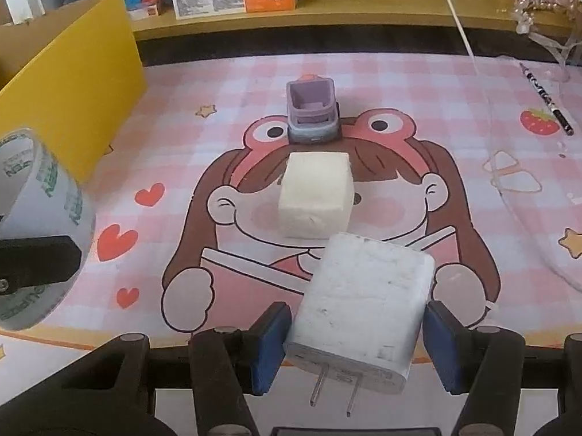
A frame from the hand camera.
The white charger block at pixel (360, 309) width?
1. 0.2 inches
2. 1.5 inches
3. 0.4 inches
4. 0.8 inches
Answer: 2.
How far off is the white charger block at pixel (360, 309) from whoever took this picture?
1. 9.2 inches
2. 5.3 inches
Answer: 2.
